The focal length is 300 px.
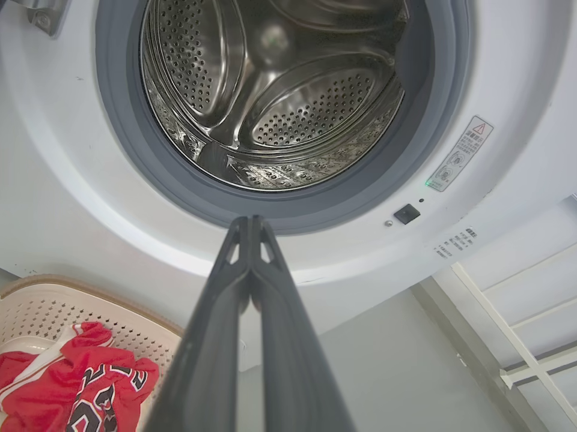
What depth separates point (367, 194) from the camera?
0.356 metres

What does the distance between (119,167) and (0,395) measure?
1.029 feet

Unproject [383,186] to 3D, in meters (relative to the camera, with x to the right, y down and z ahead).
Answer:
(0.107, -0.034, 0.347)

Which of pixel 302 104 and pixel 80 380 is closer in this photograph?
pixel 80 380

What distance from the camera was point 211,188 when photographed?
0.390 meters

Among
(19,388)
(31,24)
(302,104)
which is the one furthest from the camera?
(302,104)

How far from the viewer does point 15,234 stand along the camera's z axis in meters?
0.357

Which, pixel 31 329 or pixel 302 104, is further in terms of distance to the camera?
pixel 302 104

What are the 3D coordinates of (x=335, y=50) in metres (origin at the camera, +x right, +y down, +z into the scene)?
(0.105, -0.371, 0.658)

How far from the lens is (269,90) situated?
0.712 meters

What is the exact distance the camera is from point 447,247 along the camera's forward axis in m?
0.382

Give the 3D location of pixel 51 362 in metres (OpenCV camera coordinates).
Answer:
(-0.326, 0.204, 0.371)

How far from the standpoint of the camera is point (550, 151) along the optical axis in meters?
0.303

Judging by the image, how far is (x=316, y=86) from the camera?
27.97 inches

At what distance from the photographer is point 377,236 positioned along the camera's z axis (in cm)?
39.4

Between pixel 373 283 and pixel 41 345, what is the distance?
501 mm

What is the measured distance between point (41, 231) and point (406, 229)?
476mm

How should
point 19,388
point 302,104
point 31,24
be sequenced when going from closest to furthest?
point 31,24 → point 19,388 → point 302,104

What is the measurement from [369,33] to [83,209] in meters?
0.645

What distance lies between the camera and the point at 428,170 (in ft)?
1.106

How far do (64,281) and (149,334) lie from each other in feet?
0.483

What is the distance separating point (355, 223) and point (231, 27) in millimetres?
524
